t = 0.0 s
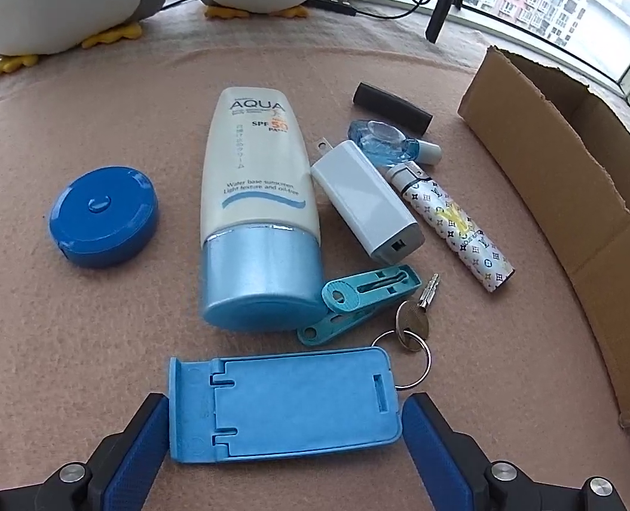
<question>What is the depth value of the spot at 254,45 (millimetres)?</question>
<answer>~262 millimeters</answer>
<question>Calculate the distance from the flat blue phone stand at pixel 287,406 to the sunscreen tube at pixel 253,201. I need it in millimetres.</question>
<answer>~71 millimeters</answer>
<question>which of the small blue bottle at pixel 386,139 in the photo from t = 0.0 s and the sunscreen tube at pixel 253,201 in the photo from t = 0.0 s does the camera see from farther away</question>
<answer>the small blue bottle</answer>
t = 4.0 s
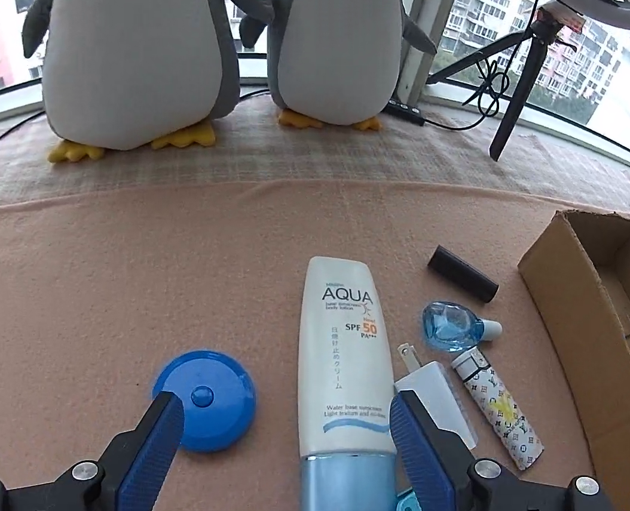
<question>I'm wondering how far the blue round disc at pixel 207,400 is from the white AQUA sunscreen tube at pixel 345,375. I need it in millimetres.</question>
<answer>~64 millimeters</answer>
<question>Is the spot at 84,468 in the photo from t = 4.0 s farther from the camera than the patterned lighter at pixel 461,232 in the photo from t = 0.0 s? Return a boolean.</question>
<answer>false</answer>
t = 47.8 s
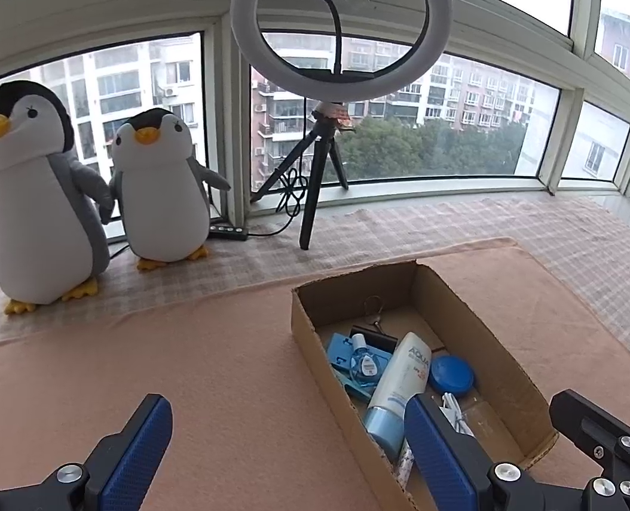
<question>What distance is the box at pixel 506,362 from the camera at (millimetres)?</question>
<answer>~314 millimeters</answer>
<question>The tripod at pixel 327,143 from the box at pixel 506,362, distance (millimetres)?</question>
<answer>~369 millimeters</answer>
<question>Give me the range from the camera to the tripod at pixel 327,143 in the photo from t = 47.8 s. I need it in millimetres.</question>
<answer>~514 millimeters</answer>
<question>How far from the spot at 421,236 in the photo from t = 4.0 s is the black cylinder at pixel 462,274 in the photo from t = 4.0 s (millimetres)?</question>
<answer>~46 millimeters</answer>
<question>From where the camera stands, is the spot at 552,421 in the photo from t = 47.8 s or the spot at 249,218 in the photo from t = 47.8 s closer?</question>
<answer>the spot at 552,421 in the photo from t = 47.8 s</answer>
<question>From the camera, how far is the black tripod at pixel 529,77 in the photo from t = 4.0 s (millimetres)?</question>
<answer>~330 millimeters</answer>
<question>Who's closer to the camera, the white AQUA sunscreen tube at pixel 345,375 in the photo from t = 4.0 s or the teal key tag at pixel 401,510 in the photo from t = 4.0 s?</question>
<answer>the teal key tag</answer>
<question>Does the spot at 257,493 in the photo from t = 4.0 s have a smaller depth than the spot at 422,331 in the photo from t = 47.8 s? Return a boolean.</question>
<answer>true</answer>
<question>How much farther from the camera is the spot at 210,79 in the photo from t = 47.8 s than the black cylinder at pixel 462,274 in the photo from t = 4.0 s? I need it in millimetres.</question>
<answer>231 millimeters</answer>
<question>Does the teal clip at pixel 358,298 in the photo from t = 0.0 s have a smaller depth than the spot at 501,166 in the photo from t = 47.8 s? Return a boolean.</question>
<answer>true</answer>
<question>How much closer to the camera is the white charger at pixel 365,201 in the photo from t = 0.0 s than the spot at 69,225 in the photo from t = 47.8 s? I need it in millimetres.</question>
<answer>246 millimeters</answer>
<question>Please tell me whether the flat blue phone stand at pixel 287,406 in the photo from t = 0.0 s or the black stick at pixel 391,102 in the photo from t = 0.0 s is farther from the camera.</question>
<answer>the black stick</answer>
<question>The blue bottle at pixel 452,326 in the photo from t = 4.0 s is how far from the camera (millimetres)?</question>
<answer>~199 millimeters</answer>
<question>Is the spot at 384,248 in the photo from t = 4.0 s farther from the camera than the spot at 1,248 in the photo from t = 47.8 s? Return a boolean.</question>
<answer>false</answer>
